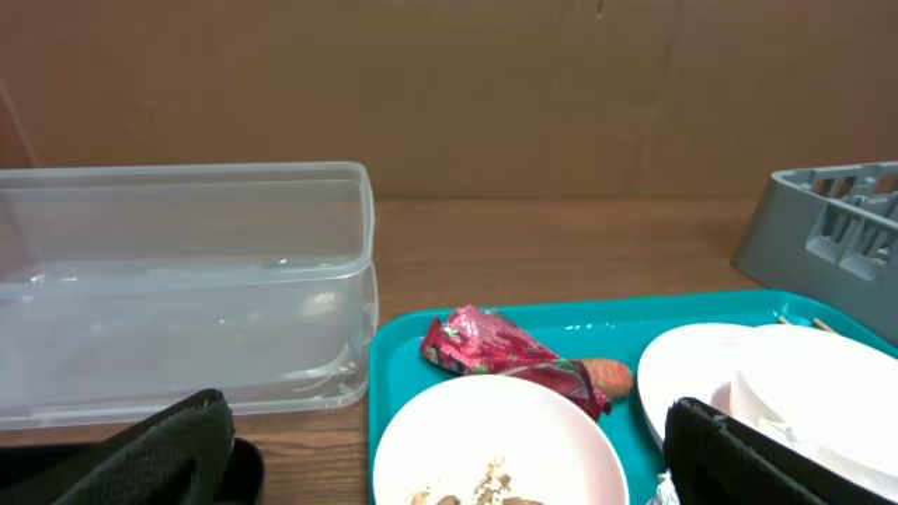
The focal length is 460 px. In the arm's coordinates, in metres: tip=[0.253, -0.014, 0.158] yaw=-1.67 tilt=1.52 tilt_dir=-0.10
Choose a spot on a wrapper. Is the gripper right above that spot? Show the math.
Wrapper: at (500, 349)
Going straight down, the gripper lands: below the picture
Gap right in the picture ~ 0.041 m
Gap up in the picture ~ 0.176 m
Picture right, in the arm's axes = (cos(yaw), sin(yaw)) = (cos(-1.67), sin(-1.67)) = (-0.099, -0.995)
Picture up, in the arm's axes = (-sin(yaw), cos(yaw)) = (0.995, -0.099)
Move = gap right * picture right + gap up * picture up = 0.041 * (-0.099, -0.995) + 0.176 * (0.995, -0.099) = (0.171, -0.058) m
Goal = tip + move = (0.253, -0.014) + (0.171, -0.058) = (0.424, -0.072) m
Distance to move = sqrt(0.171**2 + (-0.058)**2) = 0.181 m
Lined up (within 0.02 m)? 0.181 >= 0.02, so no
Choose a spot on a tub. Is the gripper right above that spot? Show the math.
Tub: at (184, 303)
Going straight down, the gripper lands: below the picture
Gap right in the picture ~ -0.148 m
Gap up in the picture ~ 0.145 m
Picture right, in the arm's axes = (cos(yaw), sin(yaw)) = (cos(-1.67), sin(-1.67)) = (-0.099, -0.995)
Picture up, in the arm's axes = (-sin(yaw), cos(yaw)) = (0.995, -0.099)
Move = gap right * picture right + gap up * picture up = -0.148 * (-0.099, -0.995) + 0.145 * (0.995, -0.099) = (0.159, 0.133) m
Goal = tip + move = (0.253, -0.014) + (0.159, 0.133) = (0.412, 0.119) m
Distance to move = sqrt(0.159**2 + 0.133**2) = 0.207 m
Lined up (within 0.02 m)? 0.207 >= 0.02, so no
